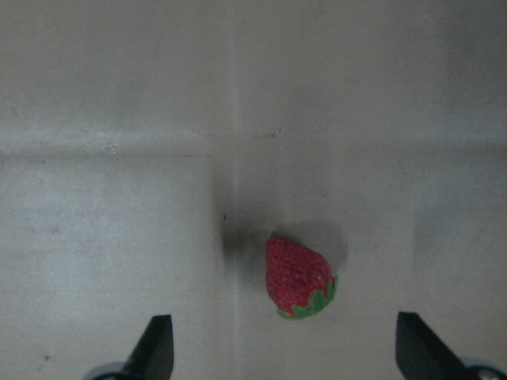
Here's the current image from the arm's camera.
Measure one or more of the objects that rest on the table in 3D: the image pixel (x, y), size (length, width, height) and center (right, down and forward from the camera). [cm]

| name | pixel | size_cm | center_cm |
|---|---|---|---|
| red strawberry | [300, 282] | [3.0, 2.8, 3.0] | [1.9, 3.6, 16.8] |

